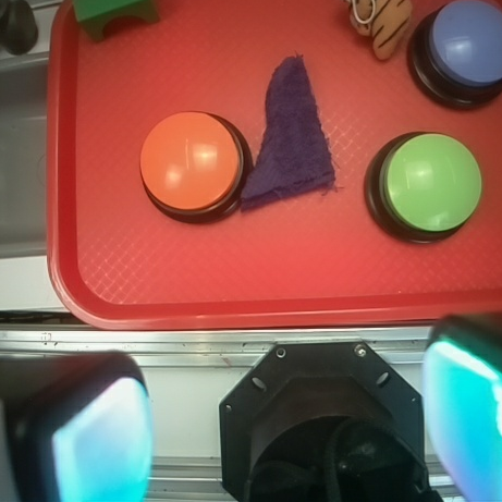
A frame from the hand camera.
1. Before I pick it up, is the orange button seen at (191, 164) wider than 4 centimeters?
yes
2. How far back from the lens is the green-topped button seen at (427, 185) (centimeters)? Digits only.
26
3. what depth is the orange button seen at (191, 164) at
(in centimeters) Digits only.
26
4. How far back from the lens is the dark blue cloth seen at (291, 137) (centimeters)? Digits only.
28
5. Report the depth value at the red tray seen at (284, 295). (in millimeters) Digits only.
291
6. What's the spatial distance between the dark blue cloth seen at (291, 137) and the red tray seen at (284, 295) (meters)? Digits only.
0.13
